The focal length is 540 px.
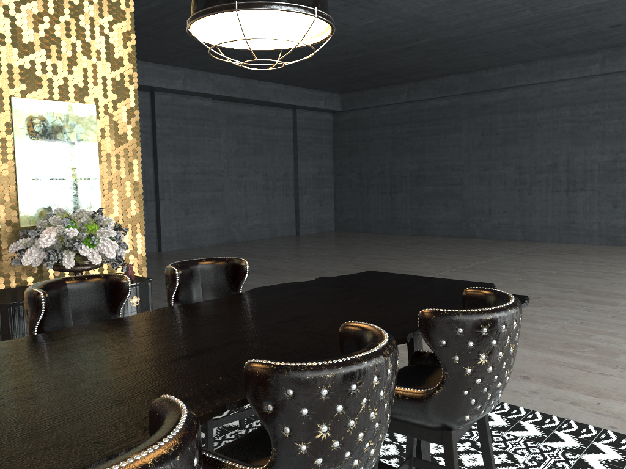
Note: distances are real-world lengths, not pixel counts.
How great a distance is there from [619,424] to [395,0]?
22.8 feet

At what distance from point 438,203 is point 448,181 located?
68cm

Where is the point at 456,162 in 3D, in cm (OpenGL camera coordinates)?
(388, 179, -1461)

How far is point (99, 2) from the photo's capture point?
5.00m

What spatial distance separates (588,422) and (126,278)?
2.90 m

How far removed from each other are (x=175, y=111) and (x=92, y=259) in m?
9.64

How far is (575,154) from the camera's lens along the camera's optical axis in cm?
1257

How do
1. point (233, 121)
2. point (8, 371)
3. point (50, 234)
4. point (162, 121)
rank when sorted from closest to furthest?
point (8, 371) < point (50, 234) < point (162, 121) < point (233, 121)

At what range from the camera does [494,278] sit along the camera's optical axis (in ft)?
27.7

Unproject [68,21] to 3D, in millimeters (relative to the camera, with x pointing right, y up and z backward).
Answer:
(-2161, 1842, -4797)

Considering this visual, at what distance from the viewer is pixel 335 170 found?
1754 cm

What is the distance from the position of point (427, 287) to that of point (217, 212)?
11833 mm

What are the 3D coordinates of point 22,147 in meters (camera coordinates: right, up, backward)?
(-2.42, 0.68, -4.53)

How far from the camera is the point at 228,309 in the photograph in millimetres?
2658

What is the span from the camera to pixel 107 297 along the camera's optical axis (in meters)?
2.73

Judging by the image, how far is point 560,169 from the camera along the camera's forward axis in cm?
1282

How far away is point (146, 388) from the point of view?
1634mm

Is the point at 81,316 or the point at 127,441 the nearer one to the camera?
the point at 127,441

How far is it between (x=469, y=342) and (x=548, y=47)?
11617mm

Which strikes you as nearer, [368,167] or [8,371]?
[8,371]

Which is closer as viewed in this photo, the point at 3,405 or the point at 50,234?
the point at 3,405

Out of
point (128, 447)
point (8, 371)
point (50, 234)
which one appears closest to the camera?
point (128, 447)

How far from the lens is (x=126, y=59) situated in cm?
521
